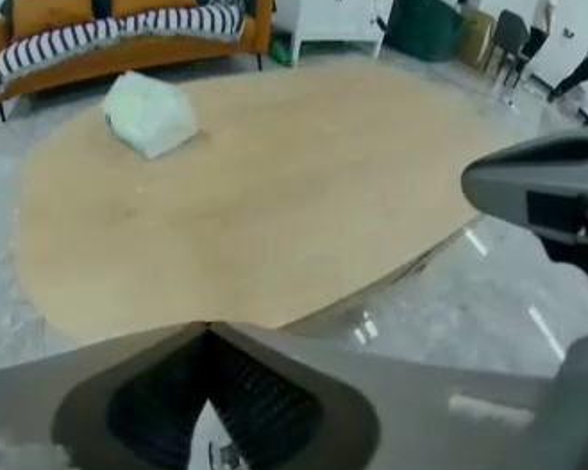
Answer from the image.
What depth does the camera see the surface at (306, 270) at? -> 29.4 cm
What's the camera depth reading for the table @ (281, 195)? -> 34.5 cm
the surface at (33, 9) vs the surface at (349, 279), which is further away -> The surface at (33, 9)
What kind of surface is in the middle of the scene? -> It is a light wooden tabletop with rounded corners.
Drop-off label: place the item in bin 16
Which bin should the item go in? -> Bin 16
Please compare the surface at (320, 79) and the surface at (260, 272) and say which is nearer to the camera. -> The surface at (260, 272)
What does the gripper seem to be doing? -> It seems to be getting ready to handle the pale object on the tabletop.
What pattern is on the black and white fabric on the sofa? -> Stripes
